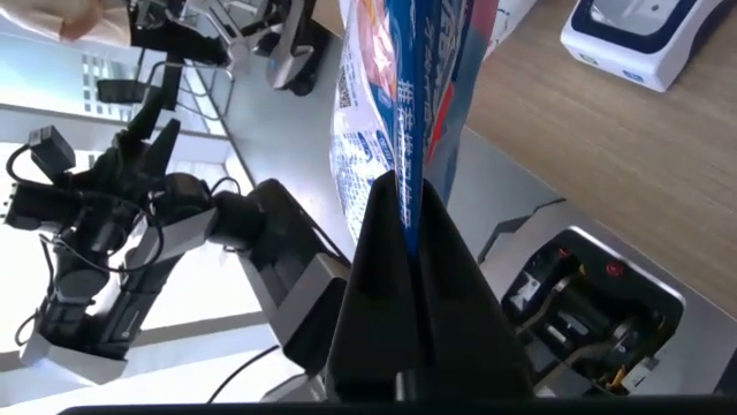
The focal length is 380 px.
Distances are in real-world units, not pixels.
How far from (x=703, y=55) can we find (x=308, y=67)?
200.9 centimetres

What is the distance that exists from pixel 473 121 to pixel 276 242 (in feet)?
1.098

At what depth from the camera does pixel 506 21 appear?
1.238ft

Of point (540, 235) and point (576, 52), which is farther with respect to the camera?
point (540, 235)

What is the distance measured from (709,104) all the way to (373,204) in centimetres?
37.1

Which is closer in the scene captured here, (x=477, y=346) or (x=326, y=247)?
(x=477, y=346)

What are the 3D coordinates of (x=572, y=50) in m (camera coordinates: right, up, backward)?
(0.202, 0.154, -0.370)

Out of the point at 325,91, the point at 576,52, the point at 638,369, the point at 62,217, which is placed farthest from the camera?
the point at 325,91

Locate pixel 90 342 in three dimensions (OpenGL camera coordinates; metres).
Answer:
(-0.426, -0.210, -0.568)

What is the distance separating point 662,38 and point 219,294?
87.03 inches

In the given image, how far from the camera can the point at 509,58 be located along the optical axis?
460 mm

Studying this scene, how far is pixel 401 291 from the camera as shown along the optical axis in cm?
8.1

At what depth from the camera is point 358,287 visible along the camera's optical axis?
0.082m

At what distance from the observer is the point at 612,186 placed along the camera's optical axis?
371 mm

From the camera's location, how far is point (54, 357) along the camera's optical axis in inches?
20.49

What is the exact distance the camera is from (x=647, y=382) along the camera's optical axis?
2.753 feet

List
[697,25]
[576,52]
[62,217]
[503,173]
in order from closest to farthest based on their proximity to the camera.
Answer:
[697,25]
[576,52]
[62,217]
[503,173]

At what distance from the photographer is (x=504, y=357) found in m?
0.067

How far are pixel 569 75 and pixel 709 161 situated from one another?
154 mm

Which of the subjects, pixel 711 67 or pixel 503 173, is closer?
pixel 711 67

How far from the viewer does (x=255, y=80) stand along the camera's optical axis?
274.5cm

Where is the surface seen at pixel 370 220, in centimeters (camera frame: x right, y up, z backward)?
(0.0, -0.4, -9.8)

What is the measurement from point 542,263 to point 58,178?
3.362ft
